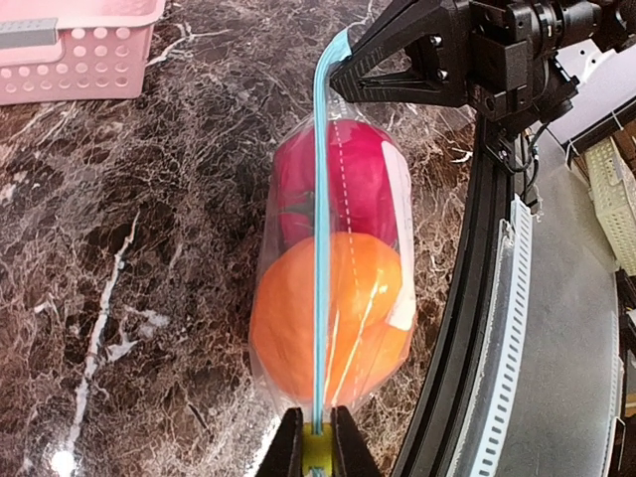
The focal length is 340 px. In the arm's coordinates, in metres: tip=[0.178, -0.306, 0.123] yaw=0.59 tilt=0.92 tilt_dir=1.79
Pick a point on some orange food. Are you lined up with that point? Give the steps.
Orange food: at (368, 348)
Going straight down, the gripper lands at: (317, 420)
Offset right in the image ≈ 0.024 m
Offset up in the image ≈ 0.024 m
Image right, in the arm's axes = (cos(yaw), sin(yaw)) = (cos(0.59), sin(0.59)) = (0.831, 0.556)
Image up, in the arm's axes = (-sin(yaw), cos(yaw)) = (-0.556, 0.831)
Move = offset right * image right + offset up * image up = 0.024 * (0.831, 0.556) + 0.024 * (-0.556, 0.831) = (0.007, 0.033) m
Goal = tip + move = (0.178, -0.306) + (0.007, 0.033) = (0.185, -0.273) m
Length of the move = sqrt(0.007^2 + 0.033^2) = 0.034 m
Lined up (within 0.02 m)? 0.034 >= 0.02, so no
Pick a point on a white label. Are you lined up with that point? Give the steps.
White label: at (404, 308)
Going straight down, the gripper lands at: (317, 420)
Offset right in the image ≈ 0.042 m
Offset up in the image ≈ 0.039 m
Image right, in the arm's axes = (cos(yaw), sin(yaw)) = (cos(0.59), sin(0.59)) = (0.831, 0.556)
Image up, in the arm's axes = (-sin(yaw), cos(yaw)) = (-0.556, 0.831)
Move = offset right * image right + offset up * image up = 0.042 * (0.831, 0.556) + 0.039 * (-0.556, 0.831) = (0.013, 0.056) m
Goal = tip + move = (0.178, -0.306) + (0.013, 0.056) = (0.191, -0.250) m
Length of the move = sqrt(0.013^2 + 0.056^2) = 0.057 m
Lined up (within 0.02 m)? 0.057 >= 0.02, so no
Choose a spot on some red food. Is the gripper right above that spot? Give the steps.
Red food: at (361, 199)
Going straight down, the gripper lands at: (317, 420)
Offset right in the image ≈ 0.024 m
Offset up in the image ≈ 0.084 m
Image right, in the arm's axes = (cos(yaw), sin(yaw)) = (cos(0.59), sin(0.59)) = (0.831, 0.556)
Image up, in the arm's axes = (-sin(yaw), cos(yaw)) = (-0.556, 0.831)
Move = offset right * image right + offset up * image up = 0.024 * (0.831, 0.556) + 0.084 * (-0.556, 0.831) = (-0.027, 0.083) m
Goal = tip + move = (0.178, -0.306) + (-0.027, 0.083) = (0.151, -0.223) m
Length of the move = sqrt((-0.027)^2 + 0.083^2) = 0.087 m
Lined up (within 0.02 m)? 0.087 >= 0.02, so no
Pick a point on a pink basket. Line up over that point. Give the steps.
Pink basket: at (67, 50)
Going straight down, the gripper lands at: (317, 420)
Offset right in the image ≈ -0.146 m
Offset up in the image ≈ 0.186 m
Image right, in the arm's axes = (cos(yaw), sin(yaw)) = (cos(0.59), sin(0.59)) = (0.831, 0.556)
Image up, in the arm's axes = (-sin(yaw), cos(yaw)) = (-0.556, 0.831)
Move = offset right * image right + offset up * image up = -0.146 * (0.831, 0.556) + 0.186 * (-0.556, 0.831) = (-0.225, 0.073) m
Goal = tip + move = (0.178, -0.306) + (-0.225, 0.073) = (-0.047, -0.233) m
Length of the move = sqrt((-0.225)^2 + 0.073^2) = 0.237 m
Already lined up (within 0.02 m)? 0.237 >= 0.02, so no
